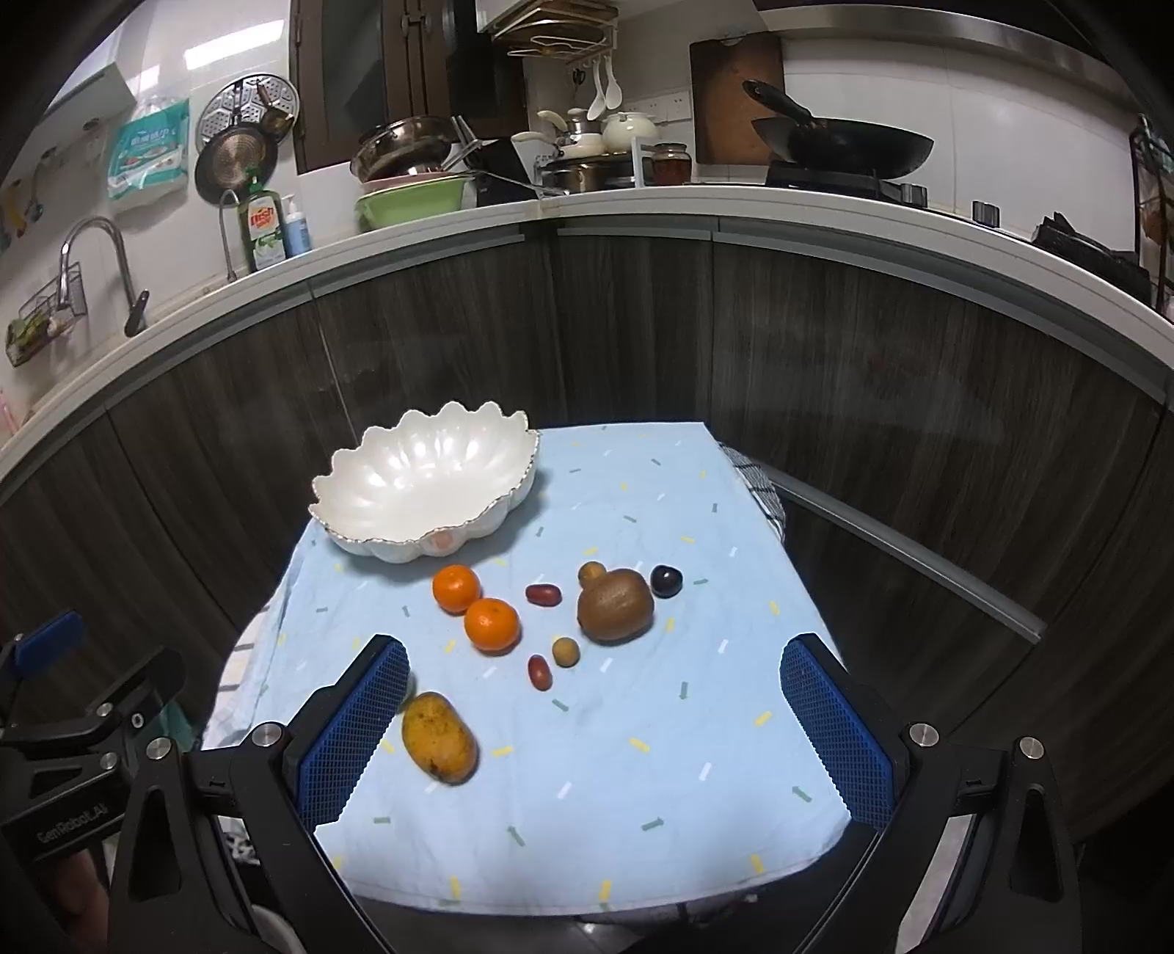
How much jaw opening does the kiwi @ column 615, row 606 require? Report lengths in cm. 6.4
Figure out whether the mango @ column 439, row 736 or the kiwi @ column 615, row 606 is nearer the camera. mango
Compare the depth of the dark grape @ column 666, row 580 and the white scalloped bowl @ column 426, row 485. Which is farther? white scalloped bowl
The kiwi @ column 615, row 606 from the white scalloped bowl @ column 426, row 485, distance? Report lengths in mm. 341
